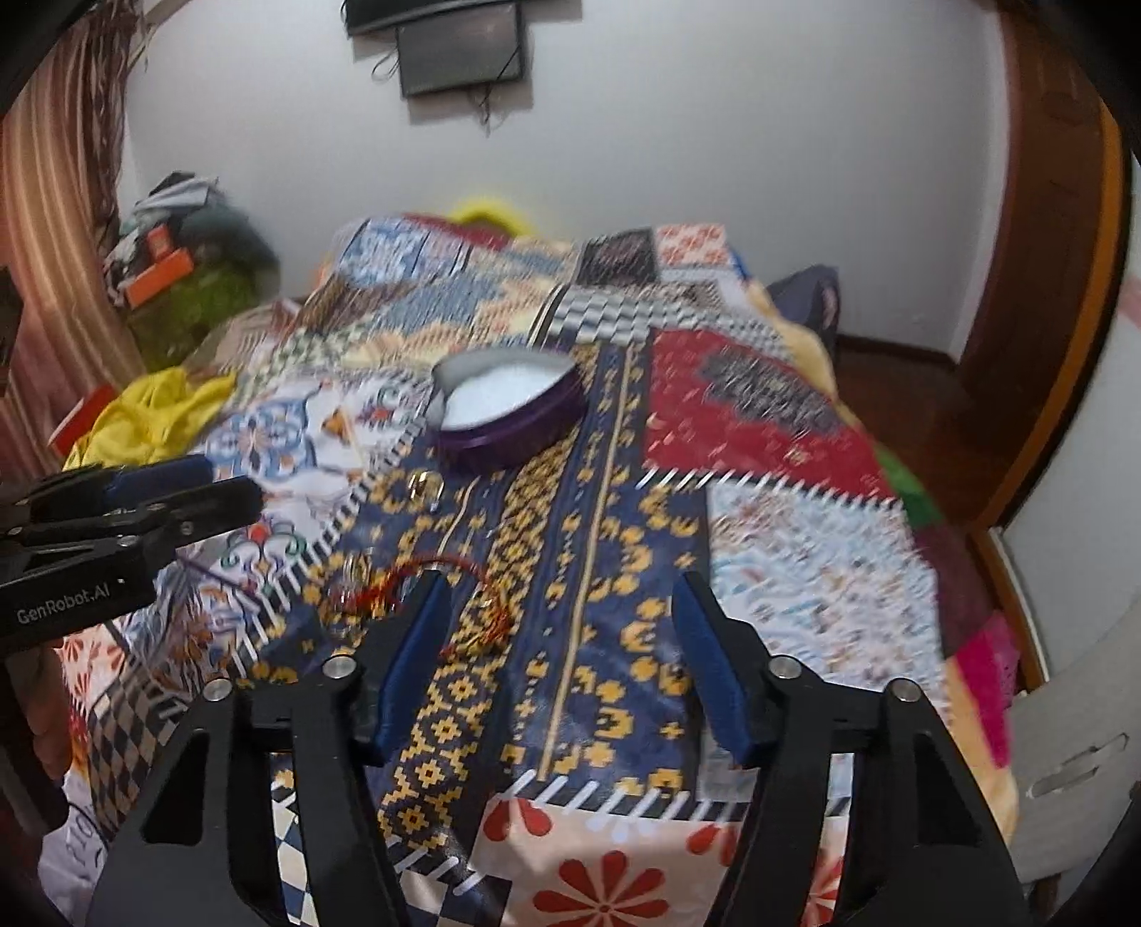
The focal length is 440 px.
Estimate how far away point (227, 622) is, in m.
0.15
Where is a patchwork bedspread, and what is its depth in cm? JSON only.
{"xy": [560, 780], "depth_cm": 11.8}
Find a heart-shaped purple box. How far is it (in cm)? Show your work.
Position in the image: (505, 442)
Opposite edges: (427, 423), (582, 388)
Apparent size = √((582 − 427)² + (423 − 388)²) = 159 px
True size ≈ 9.4 cm
Distance = focal length × true size ÷ apparent size = 440 × 9.4 ÷ 159 = 26.0 cm
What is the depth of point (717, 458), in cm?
22.8
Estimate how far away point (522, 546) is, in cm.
20.2
